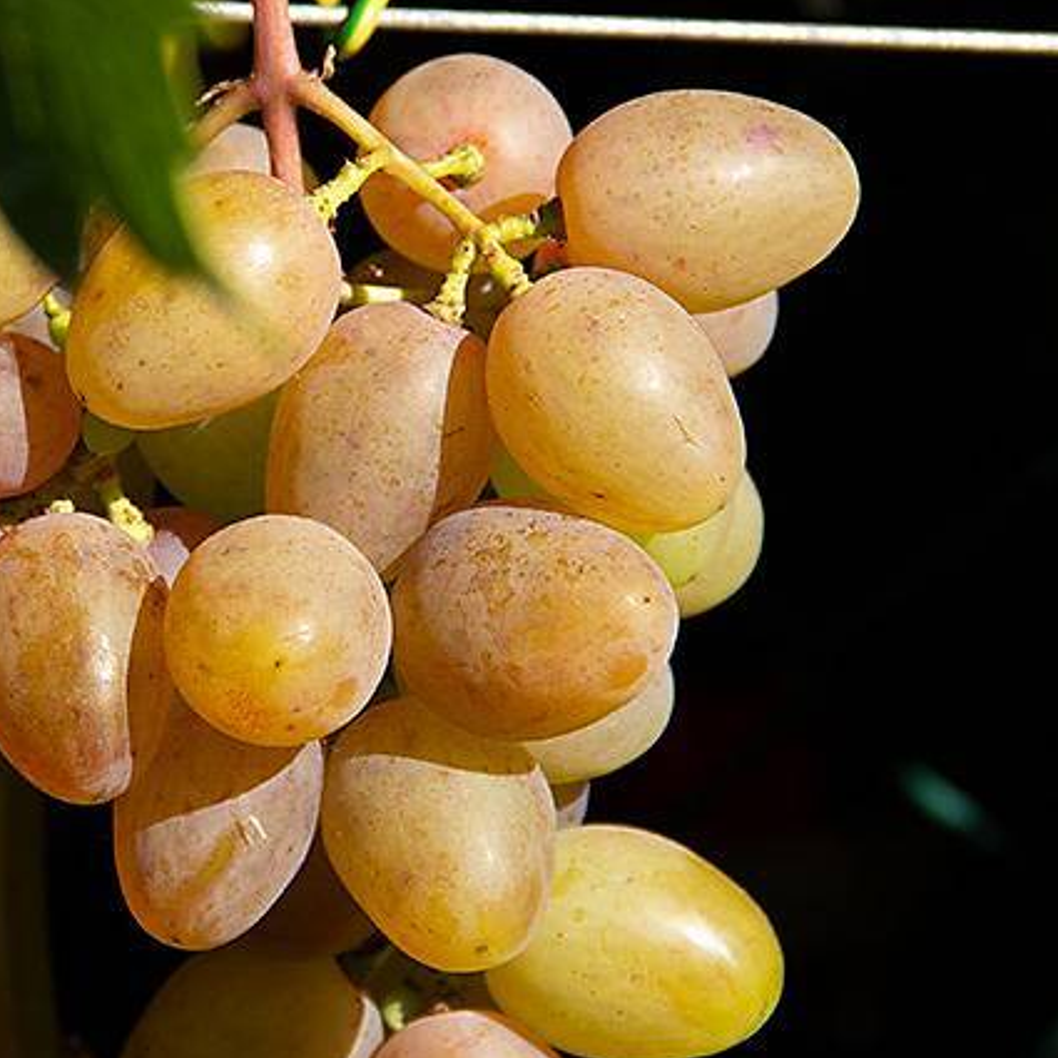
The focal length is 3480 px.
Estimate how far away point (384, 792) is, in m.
0.367
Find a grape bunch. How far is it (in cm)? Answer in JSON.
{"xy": [292, 593], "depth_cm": 34.6}
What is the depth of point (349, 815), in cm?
36.9
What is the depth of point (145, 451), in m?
0.378
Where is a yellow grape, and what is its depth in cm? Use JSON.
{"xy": [705, 195], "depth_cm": 37.0}
